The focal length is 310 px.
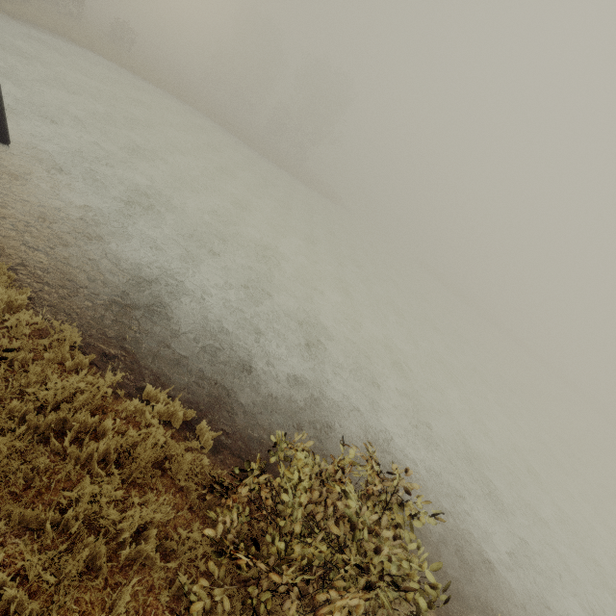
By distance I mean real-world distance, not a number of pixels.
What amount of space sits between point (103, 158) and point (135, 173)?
106cm

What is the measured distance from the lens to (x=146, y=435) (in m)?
4.41

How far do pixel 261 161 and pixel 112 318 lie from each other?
32.3 m

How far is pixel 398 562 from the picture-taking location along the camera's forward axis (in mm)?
2674

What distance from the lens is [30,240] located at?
20.1ft

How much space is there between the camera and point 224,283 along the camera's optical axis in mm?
9641

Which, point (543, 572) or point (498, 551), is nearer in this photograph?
point (498, 551)

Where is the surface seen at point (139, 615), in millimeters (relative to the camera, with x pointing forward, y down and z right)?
(3215, 3210, -1763)

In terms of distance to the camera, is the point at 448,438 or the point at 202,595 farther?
the point at 448,438

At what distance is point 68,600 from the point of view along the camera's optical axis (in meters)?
2.96

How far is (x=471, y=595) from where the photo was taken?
239 inches

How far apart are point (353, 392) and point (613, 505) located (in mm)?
20846

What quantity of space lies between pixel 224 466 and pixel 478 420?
1376cm

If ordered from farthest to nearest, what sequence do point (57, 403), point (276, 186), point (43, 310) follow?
point (276, 186), point (43, 310), point (57, 403)

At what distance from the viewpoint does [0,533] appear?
9.62ft

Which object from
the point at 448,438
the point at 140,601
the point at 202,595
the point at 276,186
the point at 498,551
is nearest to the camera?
the point at 202,595

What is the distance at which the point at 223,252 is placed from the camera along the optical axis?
1134 cm

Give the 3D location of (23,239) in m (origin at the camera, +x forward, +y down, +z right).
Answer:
(6.05, -1.35, -5.59)

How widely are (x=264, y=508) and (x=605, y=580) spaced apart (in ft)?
46.0

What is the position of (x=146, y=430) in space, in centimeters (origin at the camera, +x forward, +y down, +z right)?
(425, 169, -222)

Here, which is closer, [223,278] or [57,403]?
[57,403]
